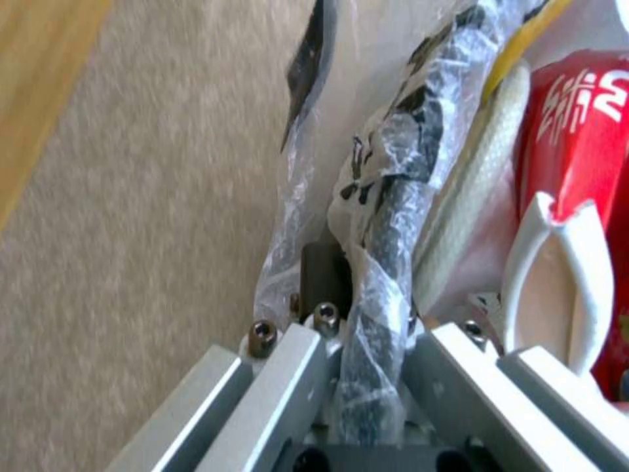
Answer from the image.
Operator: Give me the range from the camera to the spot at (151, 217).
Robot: 34.3 cm
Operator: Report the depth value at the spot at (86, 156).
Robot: 34.9 cm
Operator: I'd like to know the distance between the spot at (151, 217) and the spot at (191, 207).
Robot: 4.3 cm
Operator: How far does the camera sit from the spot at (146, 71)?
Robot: 37.7 cm
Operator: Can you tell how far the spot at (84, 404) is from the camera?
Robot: 29.9 cm
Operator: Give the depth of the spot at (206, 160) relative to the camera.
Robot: 36.3 cm
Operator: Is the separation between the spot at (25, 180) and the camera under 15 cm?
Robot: no
